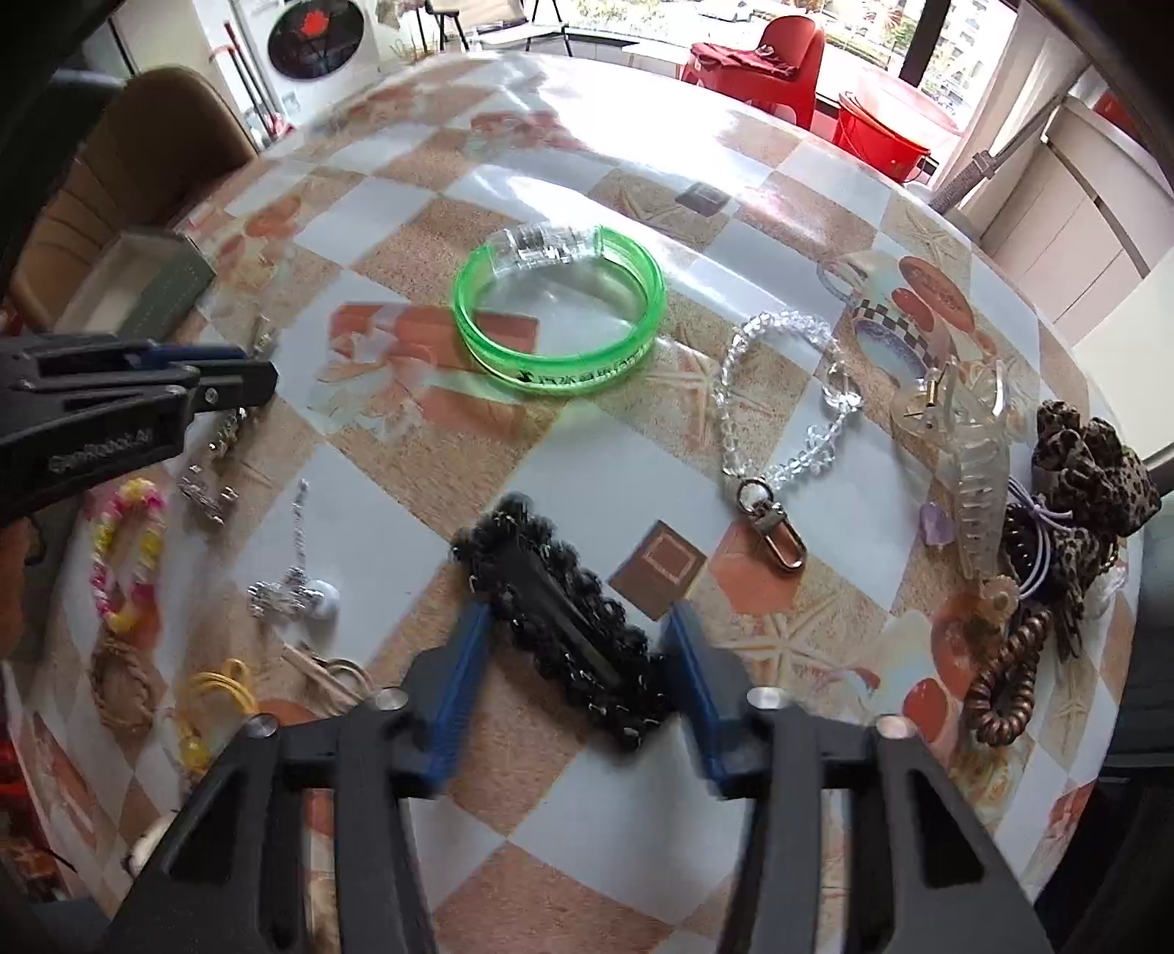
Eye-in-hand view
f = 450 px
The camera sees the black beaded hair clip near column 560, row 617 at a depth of 120 mm.
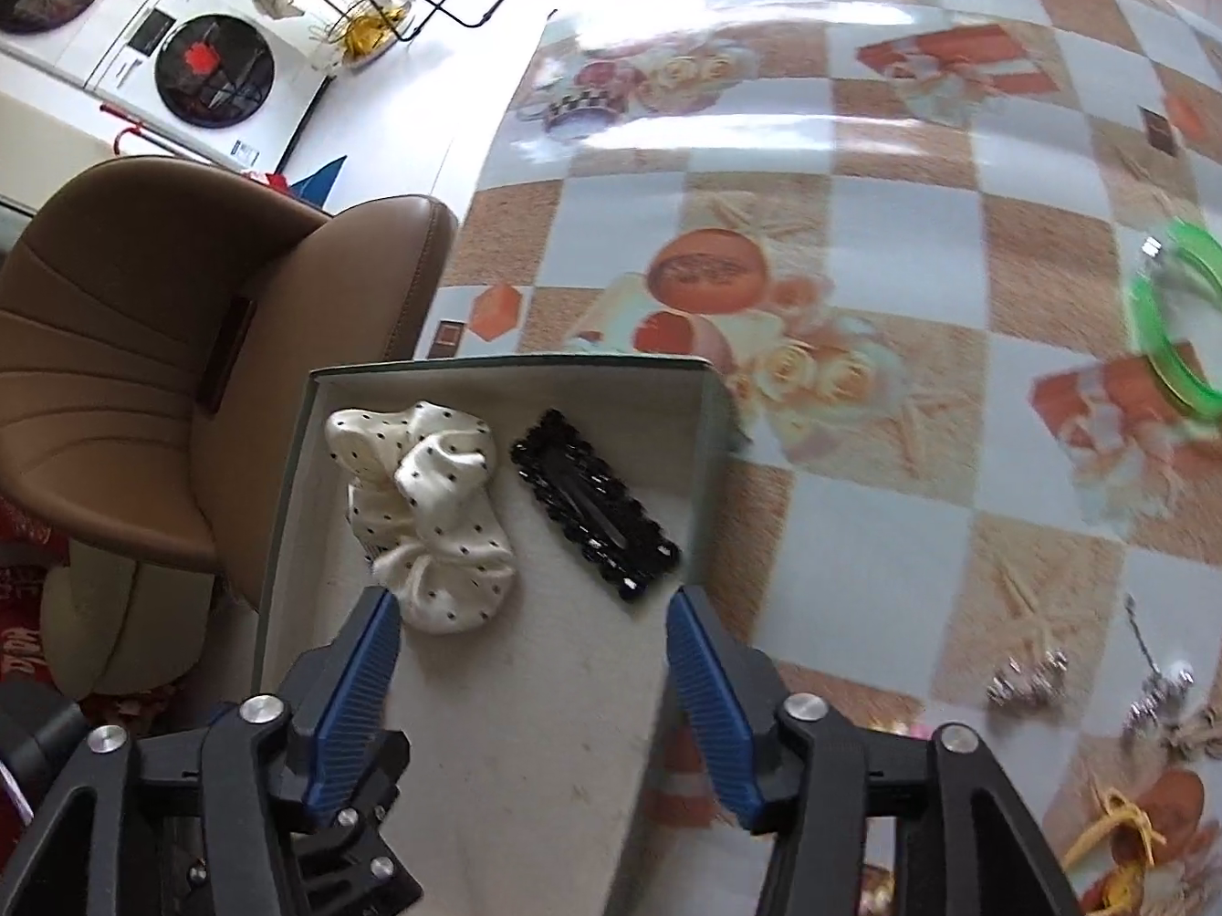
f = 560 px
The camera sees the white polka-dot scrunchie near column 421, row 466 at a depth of 213 mm.
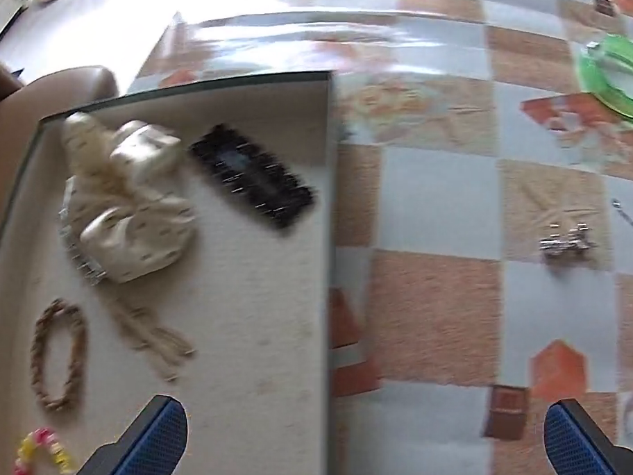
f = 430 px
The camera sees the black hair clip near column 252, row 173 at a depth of 221 mm.
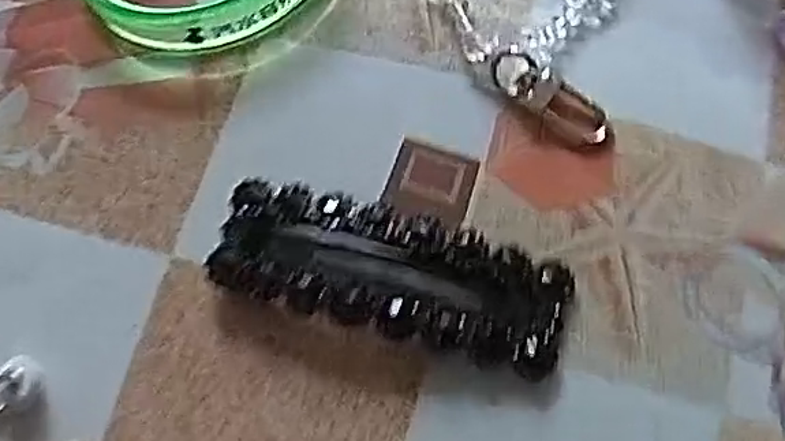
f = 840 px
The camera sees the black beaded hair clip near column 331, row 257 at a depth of 186 mm.
